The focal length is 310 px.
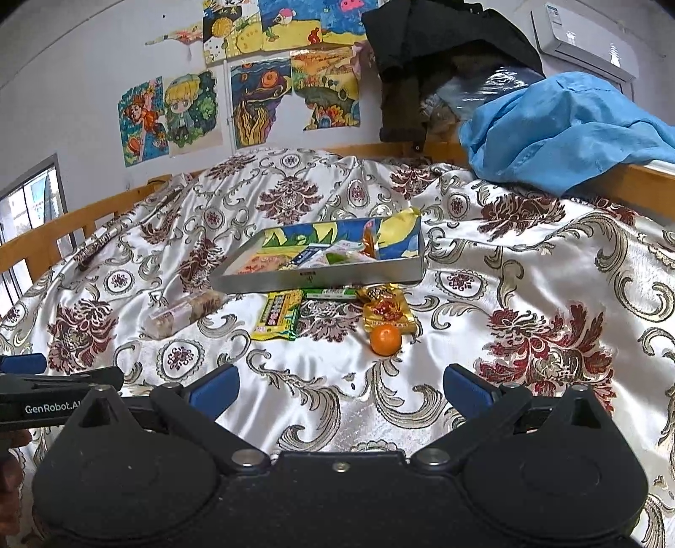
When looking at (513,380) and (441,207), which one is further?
(441,207)

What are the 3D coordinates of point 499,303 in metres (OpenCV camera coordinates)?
(0.197, 0.016, 0.360)

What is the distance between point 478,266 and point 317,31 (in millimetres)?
1230

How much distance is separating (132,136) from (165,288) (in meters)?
1.117

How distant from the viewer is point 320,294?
0.461 metres

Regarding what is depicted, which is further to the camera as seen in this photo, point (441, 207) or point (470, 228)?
point (441, 207)

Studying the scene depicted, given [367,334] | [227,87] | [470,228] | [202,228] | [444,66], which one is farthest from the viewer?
[227,87]

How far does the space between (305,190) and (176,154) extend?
0.801m

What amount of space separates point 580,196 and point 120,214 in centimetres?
125.2

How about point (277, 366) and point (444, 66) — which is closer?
point (277, 366)

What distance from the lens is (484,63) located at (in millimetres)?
674

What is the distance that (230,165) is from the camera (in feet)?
2.994

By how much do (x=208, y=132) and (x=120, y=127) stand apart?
1.597ft

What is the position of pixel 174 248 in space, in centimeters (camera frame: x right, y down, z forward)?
(-37.7, -9.5, 63.8)

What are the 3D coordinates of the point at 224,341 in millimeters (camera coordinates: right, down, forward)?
(-153, 66, 389)

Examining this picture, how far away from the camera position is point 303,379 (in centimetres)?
30.5

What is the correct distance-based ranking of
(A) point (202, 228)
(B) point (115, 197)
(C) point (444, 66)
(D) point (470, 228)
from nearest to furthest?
(D) point (470, 228)
(A) point (202, 228)
(C) point (444, 66)
(B) point (115, 197)

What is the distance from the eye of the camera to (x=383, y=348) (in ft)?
1.067

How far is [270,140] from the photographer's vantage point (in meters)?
1.192

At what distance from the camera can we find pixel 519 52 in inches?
27.71

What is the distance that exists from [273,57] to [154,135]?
2.045 ft

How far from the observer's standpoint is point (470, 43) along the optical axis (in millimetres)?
640

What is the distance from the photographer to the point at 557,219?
366mm
